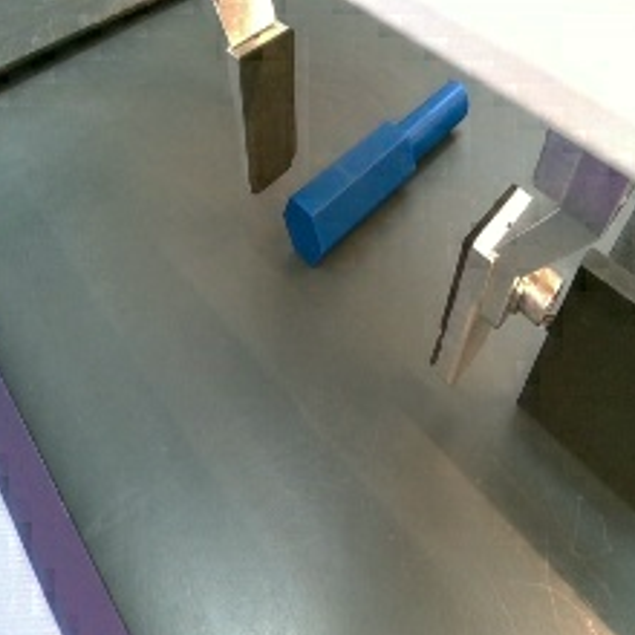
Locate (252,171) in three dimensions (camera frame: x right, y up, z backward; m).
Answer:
(-0.023, 0.039, -0.164)

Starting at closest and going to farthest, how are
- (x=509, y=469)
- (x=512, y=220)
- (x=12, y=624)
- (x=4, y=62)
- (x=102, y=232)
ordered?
(x=12, y=624)
(x=512, y=220)
(x=509, y=469)
(x=102, y=232)
(x=4, y=62)

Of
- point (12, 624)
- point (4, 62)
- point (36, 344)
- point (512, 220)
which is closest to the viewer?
point (12, 624)

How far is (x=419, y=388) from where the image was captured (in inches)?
5.91

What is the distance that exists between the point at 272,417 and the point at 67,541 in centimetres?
6.2

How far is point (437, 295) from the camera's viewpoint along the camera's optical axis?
170 millimetres

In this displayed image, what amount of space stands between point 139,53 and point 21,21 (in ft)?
0.193

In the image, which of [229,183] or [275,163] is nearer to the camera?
[275,163]

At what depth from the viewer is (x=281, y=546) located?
0.412 ft

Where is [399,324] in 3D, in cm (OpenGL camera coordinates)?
(3.0, -0.2, -16.3)

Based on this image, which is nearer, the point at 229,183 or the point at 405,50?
the point at 229,183

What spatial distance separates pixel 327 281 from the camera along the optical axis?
174 mm

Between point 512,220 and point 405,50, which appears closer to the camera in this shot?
point 512,220

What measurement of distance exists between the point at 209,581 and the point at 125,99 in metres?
0.196

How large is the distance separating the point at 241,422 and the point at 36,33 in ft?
0.714

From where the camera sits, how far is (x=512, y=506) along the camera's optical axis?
130 mm

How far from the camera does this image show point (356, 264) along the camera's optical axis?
179 mm

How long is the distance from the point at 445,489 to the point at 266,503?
53mm

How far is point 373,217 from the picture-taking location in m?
0.191

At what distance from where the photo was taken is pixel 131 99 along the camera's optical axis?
23.9cm

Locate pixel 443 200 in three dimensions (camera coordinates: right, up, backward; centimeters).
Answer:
(5.4, 3.8, -19.6)

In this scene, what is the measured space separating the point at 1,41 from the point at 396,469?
260mm

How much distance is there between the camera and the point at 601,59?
0.062 metres
